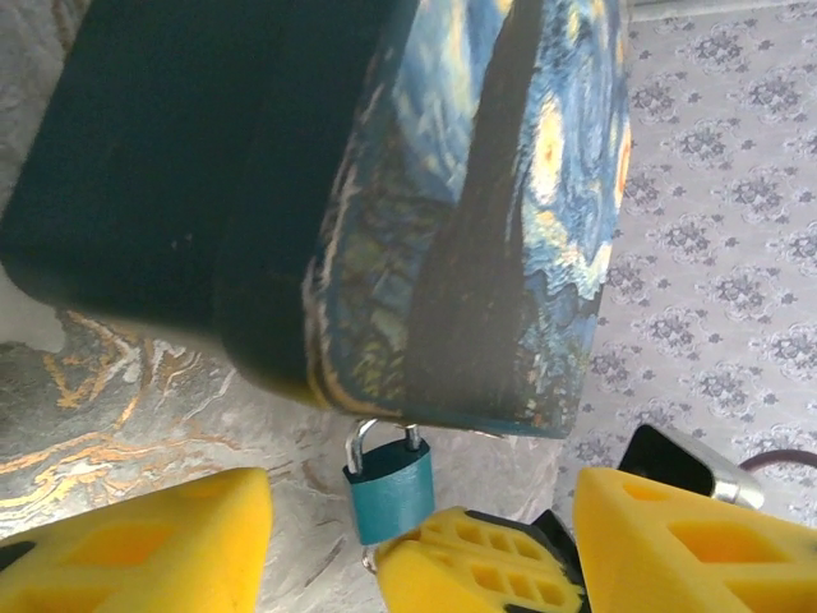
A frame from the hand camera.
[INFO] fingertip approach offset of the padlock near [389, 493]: 3.2 cm
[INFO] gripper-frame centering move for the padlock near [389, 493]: 0.8 cm to the left and 3.3 cm down
